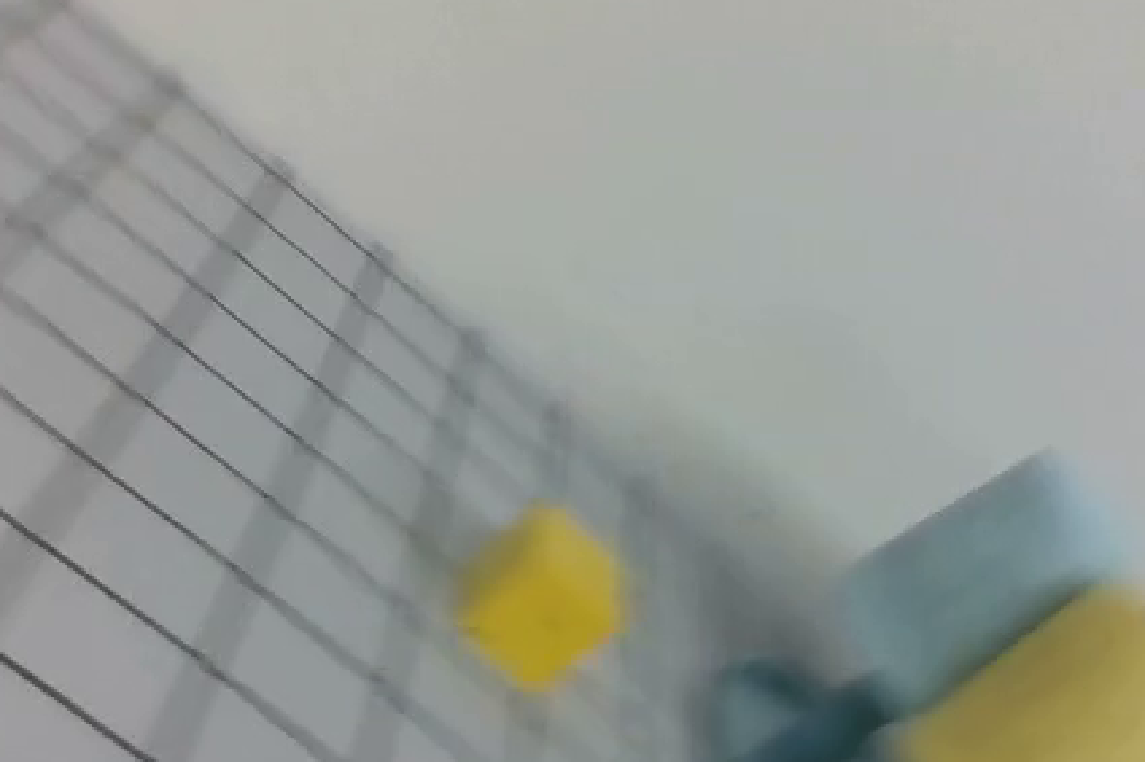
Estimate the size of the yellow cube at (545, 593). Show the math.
Actual span ≈ 4.9 cm
Opposite edges: (485, 654), (598, 542)
Span in pixels = √((598 − 485)² + (654 − 542)²) = 159 px
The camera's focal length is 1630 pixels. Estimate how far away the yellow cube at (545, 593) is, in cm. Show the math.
Depth = focal length × actual span ÷ span in pixels = 1630 × 4.9 ÷ 159 = 50.2 cm
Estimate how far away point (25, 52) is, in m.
0.559
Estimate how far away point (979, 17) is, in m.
0.644
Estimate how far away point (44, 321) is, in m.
0.442
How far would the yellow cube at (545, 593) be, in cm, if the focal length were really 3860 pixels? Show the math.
Depth = focal length × actual span ÷ span in pixels = 3860 × 4.9 ÷ 159 = 119.0 cm
